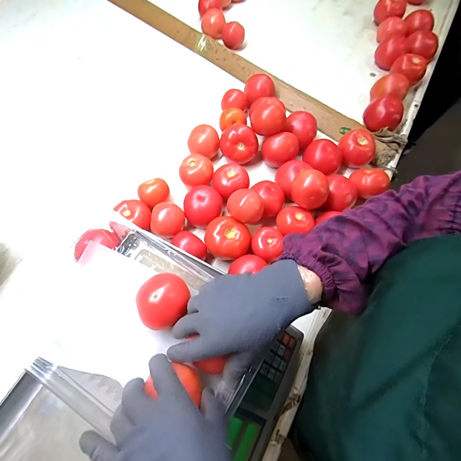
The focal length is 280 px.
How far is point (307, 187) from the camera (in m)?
0.47
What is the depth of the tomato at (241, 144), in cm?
57.9
